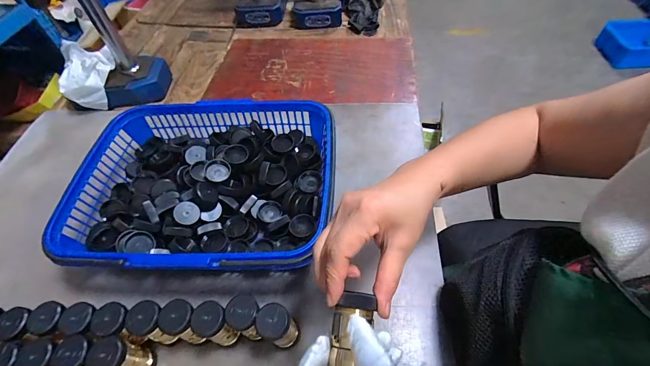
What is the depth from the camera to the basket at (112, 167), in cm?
46.0
